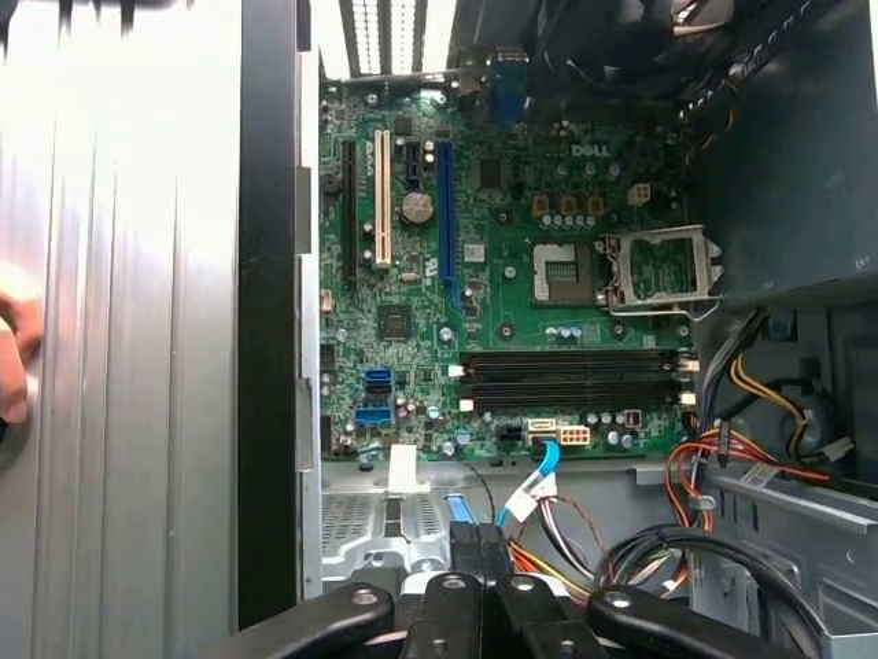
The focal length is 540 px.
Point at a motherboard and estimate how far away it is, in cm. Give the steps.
Pixel: (498, 261)
Edge pixels: (511, 122), (511, 456)
Apparent size = 456 - 122 = 334 px
Physical size ≈ 21.8 cm
Distance from the camera = focal length · physical size / apparent size = 540 · 21.8 / 334 = 35.2 cm
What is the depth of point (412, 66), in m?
0.336
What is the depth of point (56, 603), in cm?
33.6
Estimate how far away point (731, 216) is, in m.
0.324
